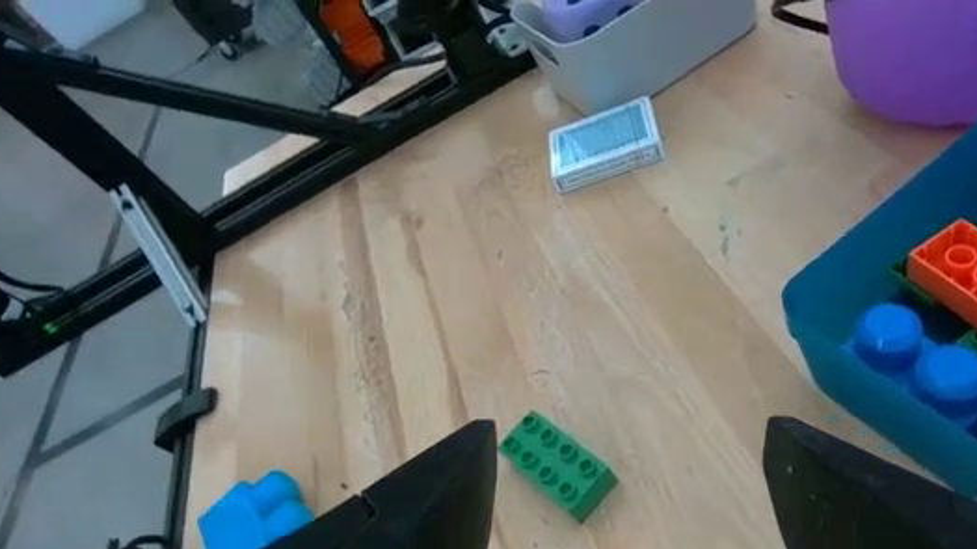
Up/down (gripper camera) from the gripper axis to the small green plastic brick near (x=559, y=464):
down
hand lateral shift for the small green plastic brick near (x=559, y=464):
left by 1.7 cm
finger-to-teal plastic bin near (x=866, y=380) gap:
18.8 cm
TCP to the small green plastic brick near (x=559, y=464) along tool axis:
18.6 cm
